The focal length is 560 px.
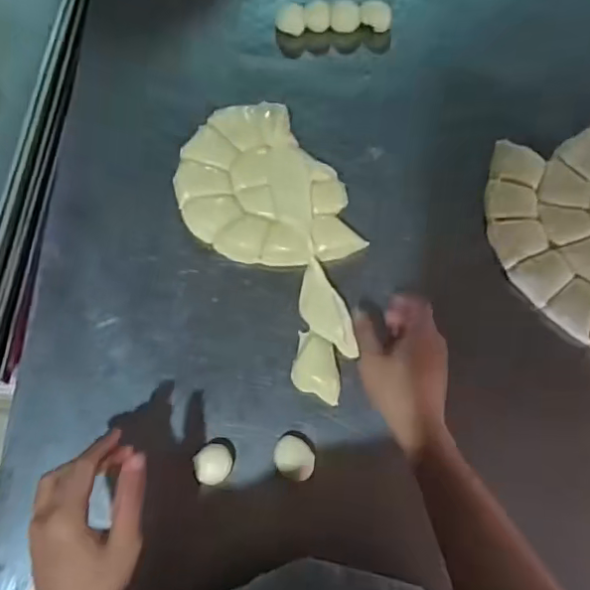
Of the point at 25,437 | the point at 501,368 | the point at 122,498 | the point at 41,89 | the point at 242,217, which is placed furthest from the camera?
the point at 501,368

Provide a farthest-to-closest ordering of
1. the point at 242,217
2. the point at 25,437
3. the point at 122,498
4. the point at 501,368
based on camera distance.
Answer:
the point at 501,368 > the point at 242,217 > the point at 25,437 > the point at 122,498

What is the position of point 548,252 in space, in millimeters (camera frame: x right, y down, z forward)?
(274, -45, 612)

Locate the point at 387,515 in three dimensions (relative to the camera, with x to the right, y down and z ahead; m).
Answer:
(0.096, 0.227, 0.570)

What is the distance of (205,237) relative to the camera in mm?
620

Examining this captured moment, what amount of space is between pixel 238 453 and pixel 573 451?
0.42m

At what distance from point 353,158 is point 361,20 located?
0.20 m

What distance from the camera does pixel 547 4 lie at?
763 mm

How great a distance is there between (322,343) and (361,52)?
38.6cm

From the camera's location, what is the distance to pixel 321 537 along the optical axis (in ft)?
1.89

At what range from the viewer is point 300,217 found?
1.995 feet

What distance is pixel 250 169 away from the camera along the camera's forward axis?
2.098 ft

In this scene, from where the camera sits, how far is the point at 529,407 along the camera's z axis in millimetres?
741

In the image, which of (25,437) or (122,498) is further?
(25,437)

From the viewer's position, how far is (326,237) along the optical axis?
0.61 meters

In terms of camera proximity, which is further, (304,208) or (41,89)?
(41,89)

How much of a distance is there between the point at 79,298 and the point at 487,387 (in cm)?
55.1

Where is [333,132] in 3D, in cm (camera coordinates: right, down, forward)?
(4.5, -19.1, 67.1)

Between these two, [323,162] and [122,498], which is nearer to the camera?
[122,498]

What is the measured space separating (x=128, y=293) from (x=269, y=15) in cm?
40.3

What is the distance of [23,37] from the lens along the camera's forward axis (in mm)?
714

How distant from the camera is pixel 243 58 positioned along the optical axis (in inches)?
27.88
